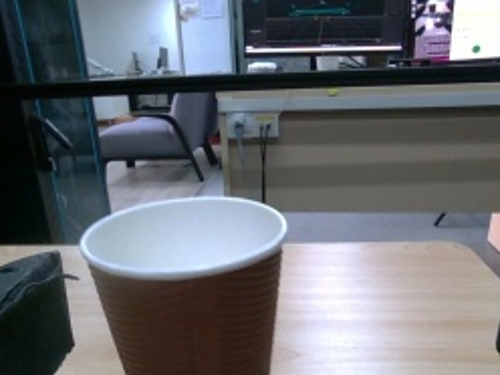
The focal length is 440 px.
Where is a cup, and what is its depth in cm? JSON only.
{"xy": [186, 321], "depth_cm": 16.1}
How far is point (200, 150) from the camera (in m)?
3.795
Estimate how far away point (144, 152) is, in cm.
315.9
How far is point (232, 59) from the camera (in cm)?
470.0
